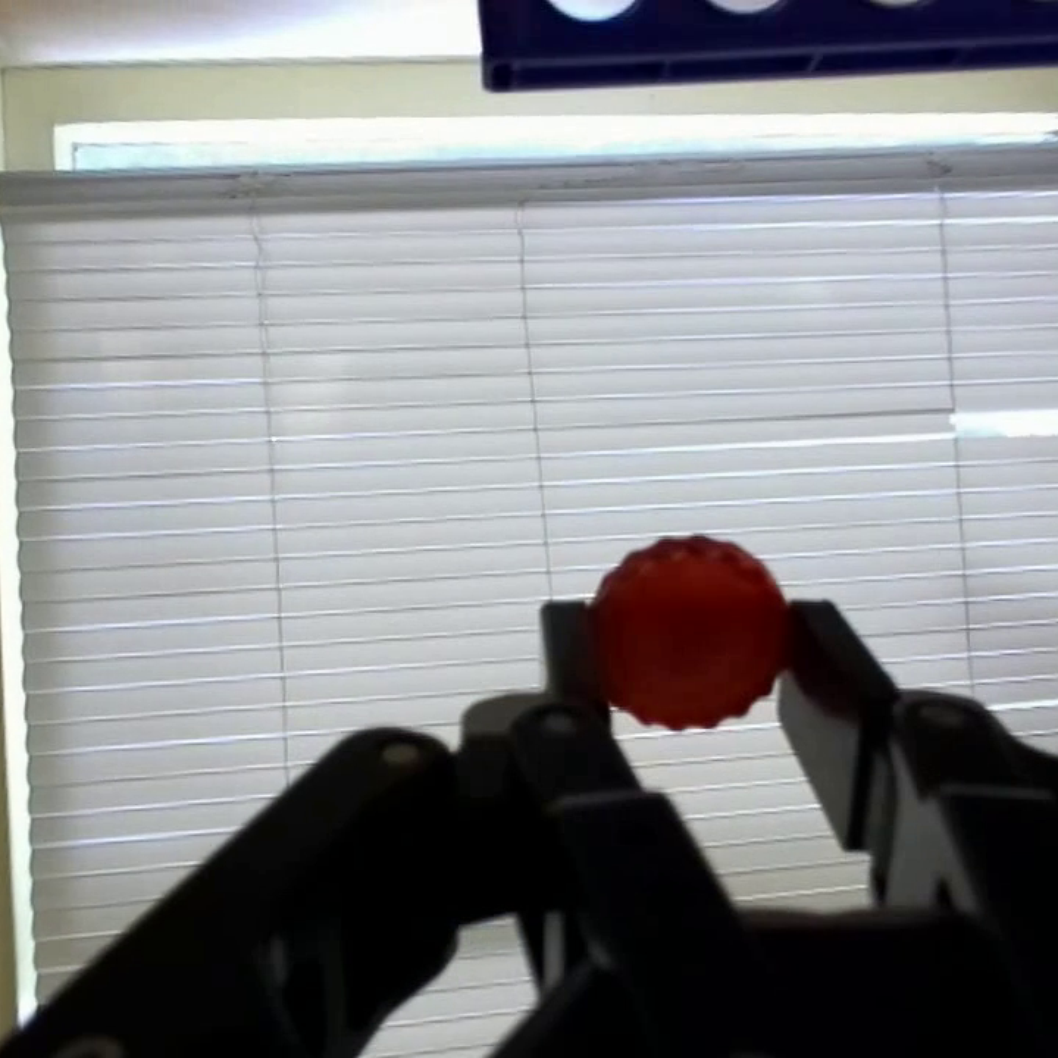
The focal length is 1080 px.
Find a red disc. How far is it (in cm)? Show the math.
Position in the image: (686, 604)
Edge pixels: (689, 538), (689, 726)
Size in pixels = 726 − 538 = 188 px
Actual size ≈ 2.8 cm
Depth = focal length × actual size / size in pixels = 1080 × 2.8 / 188 = 16.1 cm
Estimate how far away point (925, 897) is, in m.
0.106
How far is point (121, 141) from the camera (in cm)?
80.4
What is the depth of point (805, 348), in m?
0.827
